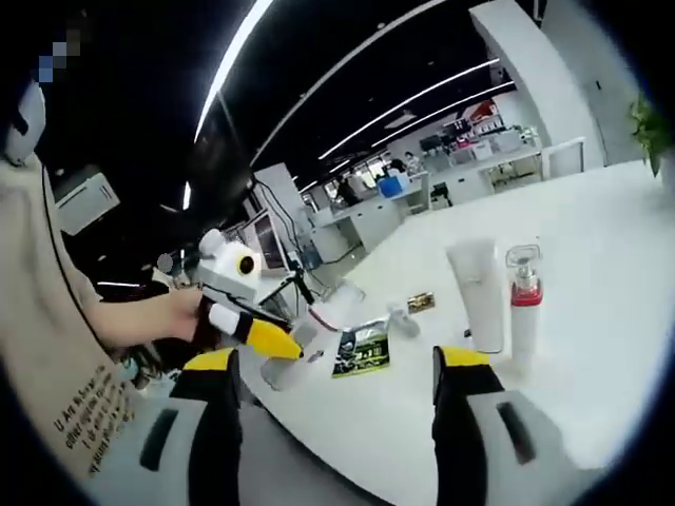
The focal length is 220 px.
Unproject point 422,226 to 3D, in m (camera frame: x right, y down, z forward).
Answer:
(0.425, -0.129, 1.016)

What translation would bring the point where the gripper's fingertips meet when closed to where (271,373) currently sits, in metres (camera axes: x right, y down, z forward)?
(-0.067, 0.051, 0.041)

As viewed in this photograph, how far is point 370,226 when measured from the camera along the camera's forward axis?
3103 millimetres

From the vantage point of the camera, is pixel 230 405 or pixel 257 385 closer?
pixel 230 405

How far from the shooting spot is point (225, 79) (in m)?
1.36

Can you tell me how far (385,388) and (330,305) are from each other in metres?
0.23

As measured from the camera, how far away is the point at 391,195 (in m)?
2.96

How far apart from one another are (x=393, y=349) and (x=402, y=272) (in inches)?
13.16

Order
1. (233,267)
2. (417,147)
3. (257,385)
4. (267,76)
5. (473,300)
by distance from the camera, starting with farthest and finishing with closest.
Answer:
1. (417,147)
2. (267,76)
3. (257,385)
4. (233,267)
5. (473,300)

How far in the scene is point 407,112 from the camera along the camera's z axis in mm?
4438

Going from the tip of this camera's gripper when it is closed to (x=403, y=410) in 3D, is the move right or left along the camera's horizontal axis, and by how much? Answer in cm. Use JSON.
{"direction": "right", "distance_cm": 8.4}

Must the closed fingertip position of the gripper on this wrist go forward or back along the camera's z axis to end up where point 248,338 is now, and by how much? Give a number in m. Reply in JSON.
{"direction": "forward", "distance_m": 0.047}

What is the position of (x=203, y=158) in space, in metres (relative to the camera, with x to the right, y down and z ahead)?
(-0.512, -0.365, 0.696)

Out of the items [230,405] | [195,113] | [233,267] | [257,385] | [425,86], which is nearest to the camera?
[230,405]

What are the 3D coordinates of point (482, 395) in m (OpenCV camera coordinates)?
(0.055, 0.053, 0.056)

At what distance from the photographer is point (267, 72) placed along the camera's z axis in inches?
76.73

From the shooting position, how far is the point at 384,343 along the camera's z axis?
1.338 feet

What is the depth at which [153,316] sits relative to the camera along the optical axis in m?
0.21

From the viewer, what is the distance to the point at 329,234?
4.00 meters

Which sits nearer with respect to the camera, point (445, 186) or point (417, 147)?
point (445, 186)

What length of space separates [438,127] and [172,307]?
5.73 metres

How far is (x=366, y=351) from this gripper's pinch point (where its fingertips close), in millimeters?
319

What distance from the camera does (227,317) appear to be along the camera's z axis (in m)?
0.18

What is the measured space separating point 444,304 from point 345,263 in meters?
3.32

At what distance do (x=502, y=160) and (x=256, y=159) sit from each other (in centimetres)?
434.9

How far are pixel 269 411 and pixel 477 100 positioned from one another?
239.34 inches

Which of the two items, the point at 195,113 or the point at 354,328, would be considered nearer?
the point at 354,328
